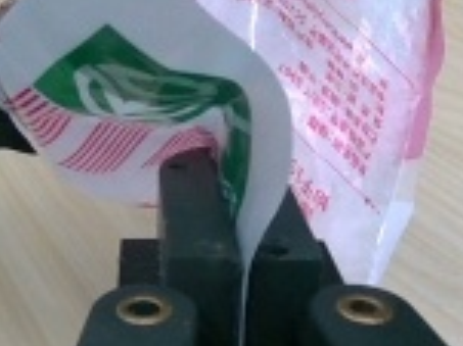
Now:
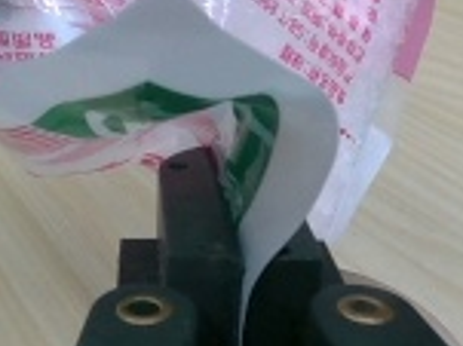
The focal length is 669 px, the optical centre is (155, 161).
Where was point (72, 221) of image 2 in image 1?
[93, 252]
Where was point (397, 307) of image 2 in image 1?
on the gripper
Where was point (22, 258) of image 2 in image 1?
[44, 288]
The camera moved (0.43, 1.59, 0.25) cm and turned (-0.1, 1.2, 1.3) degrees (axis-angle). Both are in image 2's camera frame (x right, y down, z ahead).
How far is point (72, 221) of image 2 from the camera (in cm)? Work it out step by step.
Same point in image 1: (93, 252)
Lens distortion: small
Corrected for the turn = (93, 252) rotated by (0.1, -1.2, -1.3) degrees = (81, 253)
Shift in y = 253 - 221 = 32 px
Pixels from centre = 253 - 161 = 92 px
Depth = (focal length · move down - pixels from centre · move ahead) / shift = (669 · 1.59 - 92 · 0.25) / 32 = (1063.71 - 23) / 32 = 1040.71 / 32 = 32.5 cm
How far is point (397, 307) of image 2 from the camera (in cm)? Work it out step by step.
Same point in image 1: it moves with the camera, so can't triangulate
Estimated depth ≈ 7.3 cm
